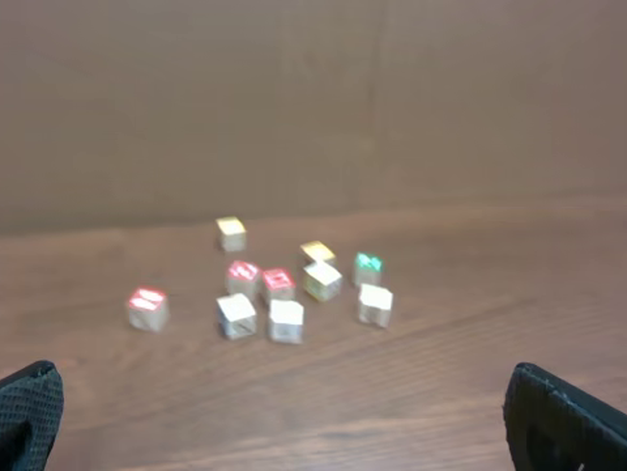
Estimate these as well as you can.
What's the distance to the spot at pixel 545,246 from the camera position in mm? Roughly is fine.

671 millimeters

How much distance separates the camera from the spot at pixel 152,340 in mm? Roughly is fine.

428 millimeters

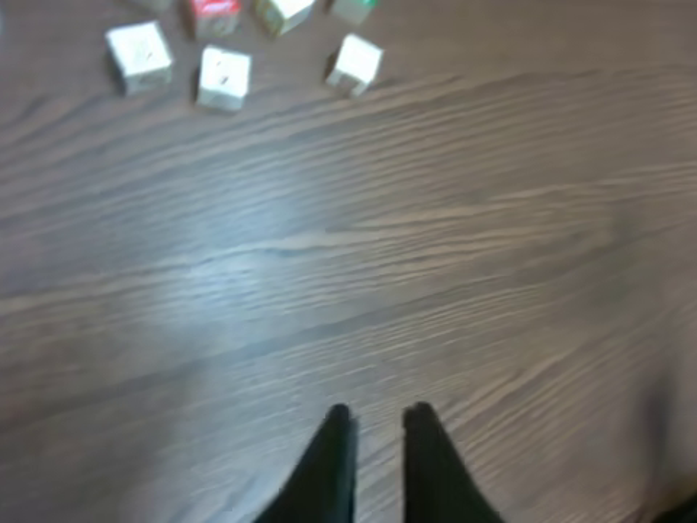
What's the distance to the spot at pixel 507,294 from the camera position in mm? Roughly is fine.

434 millimeters

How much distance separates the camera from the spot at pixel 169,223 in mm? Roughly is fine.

333 millimeters

